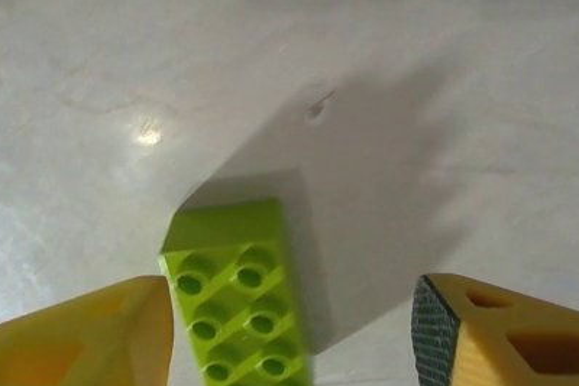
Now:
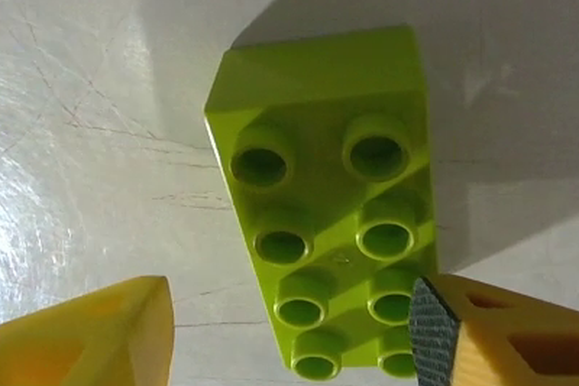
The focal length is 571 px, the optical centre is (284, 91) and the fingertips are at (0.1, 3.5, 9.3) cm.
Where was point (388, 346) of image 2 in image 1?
out of view
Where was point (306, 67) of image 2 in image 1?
[218, 224]
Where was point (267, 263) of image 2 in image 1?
[198, 340]
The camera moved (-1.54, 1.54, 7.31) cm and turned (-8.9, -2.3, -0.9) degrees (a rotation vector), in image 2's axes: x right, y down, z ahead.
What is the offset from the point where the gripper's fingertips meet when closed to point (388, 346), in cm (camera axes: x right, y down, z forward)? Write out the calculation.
Match in image 1: out of view, so can't triangulate
Depth ≈ 10.3 cm
Right of the camera = (x - centre x) × depth / focal length = (388 - 284) × 10.3 / 571 = 1.9 cm
Down from the camera = (y - centre y) × depth / focal length = (346 - 91) × 10.3 / 571 = 4.6 cm
From the fingertips = (right, down, depth) - fingertips = (1.9, 4.6, 10.3) - (0.1, 3.5, 9.3) = (1.8, 1.1, 1.0) cm
Between the fingers? maybe
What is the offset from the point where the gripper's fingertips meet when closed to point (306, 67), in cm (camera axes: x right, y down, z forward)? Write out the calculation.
Match in image 1: (218, 224)
Lens distortion: small
Without the rotation = (218, 224) rotated by (8.9, 2.3, 0.9) degrees = (241, 132)
Disparity in x = 241 - 306 = -65 px
Pixels from centre = 241 - 284 = -43 px
Depth = (focal length × move right - pixels from centre × move ahead) / disparity = (571 × (-1.54) - (-43) × 7.31) / (-65) = (-879.34 - (-314.33)) / (-65) = -565.01 / (-65) = 8.7 cm
Right of the camera = (x - centre x) × depth / focal length = (306 - 284) × 8.7 / 571 = 0.3 cm
Down from the camera = (y - centre y) × depth / focal length = (67 - 91) × 8.7 / 571 = -0.4 cm
From the fingertips = (right, down, depth) - fingertips = (0.3, -0.4, 8.7) - (0.1, 3.5, 9.3) = (0.2, -3.9, -0.6) cm
Between the fingers? no
